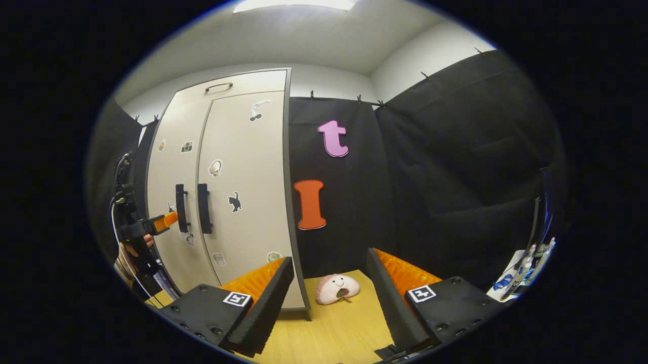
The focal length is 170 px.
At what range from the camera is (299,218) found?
927 mm

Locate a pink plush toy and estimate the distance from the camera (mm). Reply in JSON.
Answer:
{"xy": [336, 288], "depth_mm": 684}

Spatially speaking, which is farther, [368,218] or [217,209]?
[368,218]

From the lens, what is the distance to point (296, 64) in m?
1.583

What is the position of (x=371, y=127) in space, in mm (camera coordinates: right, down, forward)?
(352, -498, 1110)

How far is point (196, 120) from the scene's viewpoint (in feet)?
1.243

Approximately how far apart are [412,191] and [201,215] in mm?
1080

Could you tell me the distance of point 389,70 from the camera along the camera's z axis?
1.493m

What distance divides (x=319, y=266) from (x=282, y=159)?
87.5cm

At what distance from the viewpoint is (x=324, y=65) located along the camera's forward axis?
66.19 inches

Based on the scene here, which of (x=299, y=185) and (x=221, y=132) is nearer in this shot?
(x=221, y=132)

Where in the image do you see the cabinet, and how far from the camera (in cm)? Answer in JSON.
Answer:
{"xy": [243, 152], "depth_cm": 40.5}

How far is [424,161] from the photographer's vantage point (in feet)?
2.810

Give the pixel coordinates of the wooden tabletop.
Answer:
(338,334)

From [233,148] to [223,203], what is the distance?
0.585 ft

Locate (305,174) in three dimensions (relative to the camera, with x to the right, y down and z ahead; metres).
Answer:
(-0.117, -0.076, 0.961)

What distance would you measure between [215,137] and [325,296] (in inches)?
36.34

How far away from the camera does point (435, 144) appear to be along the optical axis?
0.763 metres

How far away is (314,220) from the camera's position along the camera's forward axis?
94.9 cm

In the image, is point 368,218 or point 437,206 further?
point 368,218
